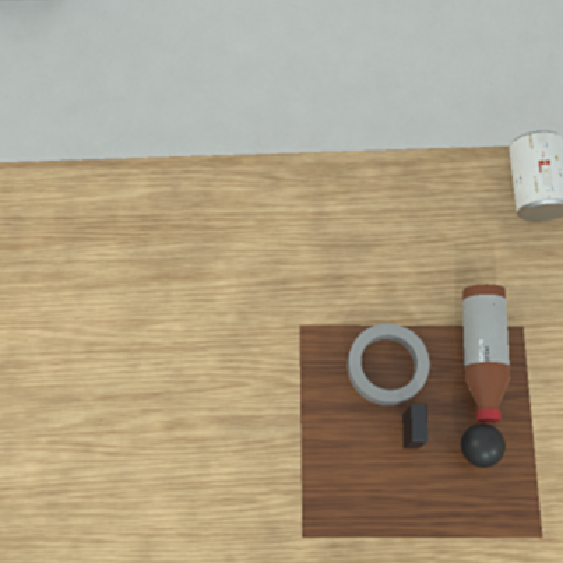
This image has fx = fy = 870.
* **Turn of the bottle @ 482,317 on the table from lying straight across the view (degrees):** 88
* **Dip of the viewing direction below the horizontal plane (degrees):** 71
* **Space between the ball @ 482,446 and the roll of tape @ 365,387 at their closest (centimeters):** 7.8
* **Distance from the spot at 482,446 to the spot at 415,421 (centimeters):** 9.1
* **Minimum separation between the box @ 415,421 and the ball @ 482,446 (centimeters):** 5.0
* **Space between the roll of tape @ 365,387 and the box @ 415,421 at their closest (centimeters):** 1.4
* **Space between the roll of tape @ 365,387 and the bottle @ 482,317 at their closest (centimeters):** 4.7
